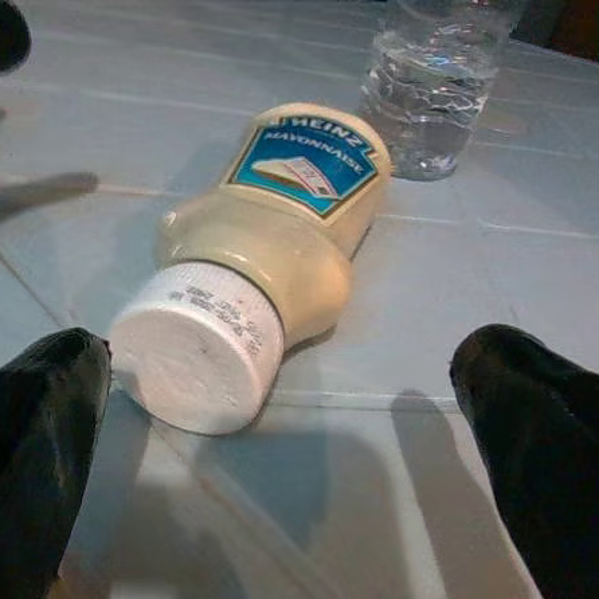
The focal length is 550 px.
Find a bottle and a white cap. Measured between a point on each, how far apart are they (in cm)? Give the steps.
Bottle: pixel (253, 281), depth: about 12.7 cm
White cap: pixel (199, 339), depth: about 11.5 cm
Offset across the image: about 1.7 cm
Depth offset = 12.7 - 11.5 = 1.2 cm
Distance = sqrt(offset across the image^2 + depth offset^2) = sqrt(1.7^2 + 1.2^2) = 2.1 cm
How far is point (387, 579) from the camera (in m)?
0.117
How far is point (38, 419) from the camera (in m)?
0.070
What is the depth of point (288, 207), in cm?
15.6
